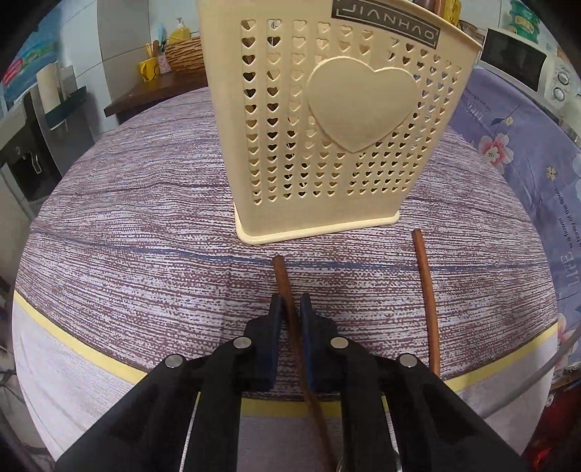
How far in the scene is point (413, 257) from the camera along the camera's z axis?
0.152m

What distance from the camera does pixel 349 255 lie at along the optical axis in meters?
0.149

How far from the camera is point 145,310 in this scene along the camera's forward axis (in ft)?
0.389

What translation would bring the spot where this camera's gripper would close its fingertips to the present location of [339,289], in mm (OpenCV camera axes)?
(31, -6, 6)

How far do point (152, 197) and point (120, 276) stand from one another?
8.2cm

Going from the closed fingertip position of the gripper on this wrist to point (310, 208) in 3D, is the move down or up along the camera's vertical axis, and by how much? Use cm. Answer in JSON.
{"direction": "up", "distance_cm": 5.7}

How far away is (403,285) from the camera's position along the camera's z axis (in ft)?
0.452

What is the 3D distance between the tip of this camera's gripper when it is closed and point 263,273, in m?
0.025

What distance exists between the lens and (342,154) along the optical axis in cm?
10.7

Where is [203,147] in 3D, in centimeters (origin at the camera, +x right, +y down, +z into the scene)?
(-10.0, -11.0, 22.4)

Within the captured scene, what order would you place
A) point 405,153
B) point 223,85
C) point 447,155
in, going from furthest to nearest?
point 447,155 → point 405,153 → point 223,85

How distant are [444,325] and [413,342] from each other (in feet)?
0.101

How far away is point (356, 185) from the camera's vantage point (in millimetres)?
128

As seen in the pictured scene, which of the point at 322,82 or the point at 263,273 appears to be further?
the point at 263,273

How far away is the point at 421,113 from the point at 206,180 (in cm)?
18.0

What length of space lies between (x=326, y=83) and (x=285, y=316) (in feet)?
0.389

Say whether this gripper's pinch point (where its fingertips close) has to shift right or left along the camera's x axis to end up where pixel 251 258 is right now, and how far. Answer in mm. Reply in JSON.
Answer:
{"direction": "left", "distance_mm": 26}

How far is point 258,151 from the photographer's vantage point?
0.096 meters

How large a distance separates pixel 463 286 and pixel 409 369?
5.01 inches

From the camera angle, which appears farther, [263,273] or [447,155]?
[447,155]

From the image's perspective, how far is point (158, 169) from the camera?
0.201 metres

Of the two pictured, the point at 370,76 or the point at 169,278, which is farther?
the point at 169,278

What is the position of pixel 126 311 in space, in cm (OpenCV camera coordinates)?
(-11.2, 4.6, 11.6)

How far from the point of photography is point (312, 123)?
88 millimetres

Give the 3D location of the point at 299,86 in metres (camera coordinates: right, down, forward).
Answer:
(0.003, -0.062, 0.072)

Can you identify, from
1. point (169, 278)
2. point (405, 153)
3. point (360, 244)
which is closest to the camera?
point (405, 153)

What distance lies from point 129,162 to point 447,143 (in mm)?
477
